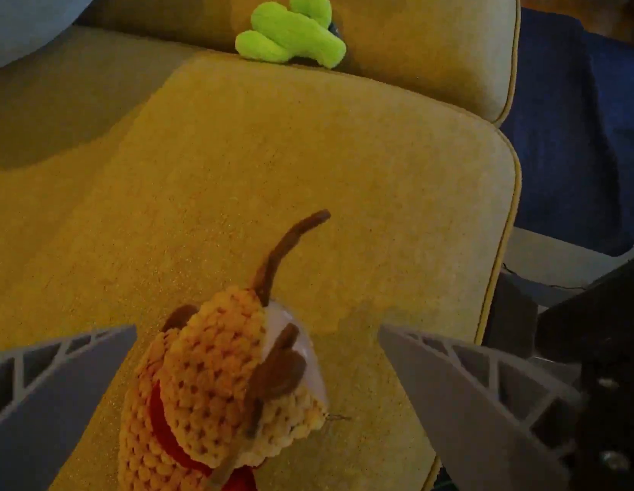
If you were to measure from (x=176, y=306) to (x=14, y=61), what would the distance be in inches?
14.71

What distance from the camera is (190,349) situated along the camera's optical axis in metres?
0.130

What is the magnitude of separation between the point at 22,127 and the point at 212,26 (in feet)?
0.776

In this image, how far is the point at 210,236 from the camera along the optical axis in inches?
10.37

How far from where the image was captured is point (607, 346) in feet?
1.850

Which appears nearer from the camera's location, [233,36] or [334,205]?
[334,205]

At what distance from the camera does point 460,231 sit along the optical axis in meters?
0.281

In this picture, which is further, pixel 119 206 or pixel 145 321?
pixel 119 206

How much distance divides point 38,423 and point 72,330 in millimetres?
213

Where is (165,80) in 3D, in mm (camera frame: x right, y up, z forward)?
(-143, 161, 333)

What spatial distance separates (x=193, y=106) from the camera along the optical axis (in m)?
0.316

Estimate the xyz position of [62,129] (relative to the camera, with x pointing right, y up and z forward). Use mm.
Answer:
(-239, 110, 306)

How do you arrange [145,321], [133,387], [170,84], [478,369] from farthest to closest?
[170,84] → [145,321] → [133,387] → [478,369]

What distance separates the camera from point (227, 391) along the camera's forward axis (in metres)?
0.121

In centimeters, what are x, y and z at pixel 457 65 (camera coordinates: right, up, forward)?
(14.6, 18.1, 37.3)

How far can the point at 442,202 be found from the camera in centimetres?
28.5

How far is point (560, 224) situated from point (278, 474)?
3.306 ft

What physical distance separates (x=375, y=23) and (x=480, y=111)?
0.142 metres

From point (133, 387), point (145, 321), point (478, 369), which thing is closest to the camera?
point (478, 369)

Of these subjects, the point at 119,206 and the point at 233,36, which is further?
the point at 233,36

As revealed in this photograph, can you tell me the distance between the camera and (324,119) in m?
0.305

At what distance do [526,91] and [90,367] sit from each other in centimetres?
135.7

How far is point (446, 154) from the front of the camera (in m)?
0.304
